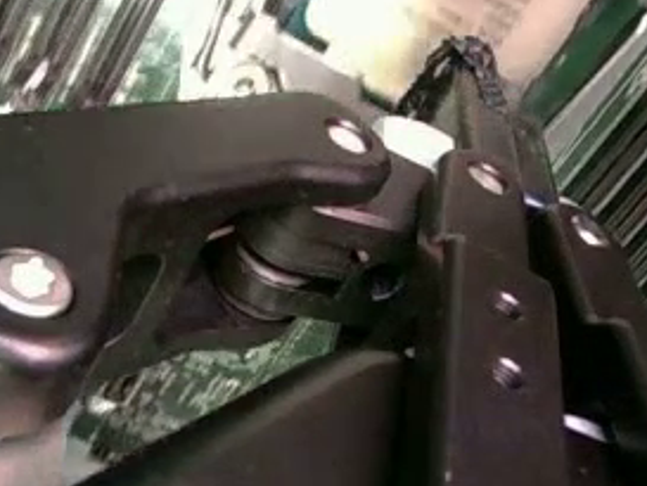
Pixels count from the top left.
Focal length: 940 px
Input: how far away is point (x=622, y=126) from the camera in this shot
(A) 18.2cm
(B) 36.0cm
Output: (A) 18.2cm
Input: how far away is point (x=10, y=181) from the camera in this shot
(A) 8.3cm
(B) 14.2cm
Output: (A) 8.3cm
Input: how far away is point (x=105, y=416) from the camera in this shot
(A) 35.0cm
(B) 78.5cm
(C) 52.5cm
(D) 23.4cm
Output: (D) 23.4cm
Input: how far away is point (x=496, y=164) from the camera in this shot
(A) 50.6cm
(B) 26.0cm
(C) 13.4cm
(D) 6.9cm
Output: (C) 13.4cm
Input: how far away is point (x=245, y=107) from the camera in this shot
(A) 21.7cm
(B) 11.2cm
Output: (B) 11.2cm
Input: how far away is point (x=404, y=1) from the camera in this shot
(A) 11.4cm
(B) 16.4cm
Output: (B) 16.4cm
